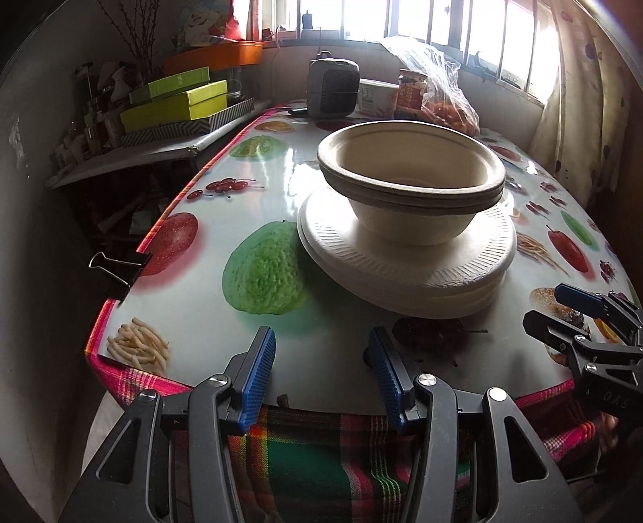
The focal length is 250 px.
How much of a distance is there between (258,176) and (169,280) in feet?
0.520

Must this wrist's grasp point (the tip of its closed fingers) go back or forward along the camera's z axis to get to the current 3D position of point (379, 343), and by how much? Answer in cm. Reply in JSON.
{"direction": "back", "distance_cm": 2.7}

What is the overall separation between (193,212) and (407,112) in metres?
0.502

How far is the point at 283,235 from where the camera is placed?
19.5cm

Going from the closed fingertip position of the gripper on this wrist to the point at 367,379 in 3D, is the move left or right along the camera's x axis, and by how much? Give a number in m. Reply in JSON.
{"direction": "right", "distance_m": 0.026}

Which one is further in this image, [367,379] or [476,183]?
[476,183]

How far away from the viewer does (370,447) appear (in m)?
0.100

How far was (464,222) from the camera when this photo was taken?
132 mm

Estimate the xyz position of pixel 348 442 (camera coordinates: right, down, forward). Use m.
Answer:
(0.014, 0.086, 0.102)

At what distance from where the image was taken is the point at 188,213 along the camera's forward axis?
217mm

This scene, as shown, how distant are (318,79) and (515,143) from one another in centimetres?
80.4

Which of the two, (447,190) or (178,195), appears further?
(178,195)

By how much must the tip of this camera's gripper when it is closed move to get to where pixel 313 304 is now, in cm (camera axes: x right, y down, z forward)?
(-0.4, -1.4, 2.2)

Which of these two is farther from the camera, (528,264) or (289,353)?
(528,264)

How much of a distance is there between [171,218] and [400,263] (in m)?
0.215

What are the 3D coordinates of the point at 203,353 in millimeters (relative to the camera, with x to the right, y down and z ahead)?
(-67, 48, 127)

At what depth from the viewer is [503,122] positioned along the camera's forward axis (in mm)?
588

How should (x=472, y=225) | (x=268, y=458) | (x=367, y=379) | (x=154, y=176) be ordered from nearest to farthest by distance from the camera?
1. (x=268, y=458)
2. (x=367, y=379)
3. (x=472, y=225)
4. (x=154, y=176)

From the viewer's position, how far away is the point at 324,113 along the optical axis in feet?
1.406

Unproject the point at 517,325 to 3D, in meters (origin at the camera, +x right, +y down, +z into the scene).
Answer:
(0.147, 0.041, 0.138)

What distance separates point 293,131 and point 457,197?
363 mm

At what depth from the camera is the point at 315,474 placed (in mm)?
90

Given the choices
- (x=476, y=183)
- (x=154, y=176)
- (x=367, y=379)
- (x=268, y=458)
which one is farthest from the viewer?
(x=154, y=176)

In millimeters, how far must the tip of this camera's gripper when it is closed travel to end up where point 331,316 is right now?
19

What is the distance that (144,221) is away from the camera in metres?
0.588

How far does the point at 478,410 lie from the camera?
0.058 metres

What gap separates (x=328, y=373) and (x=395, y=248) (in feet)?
0.300
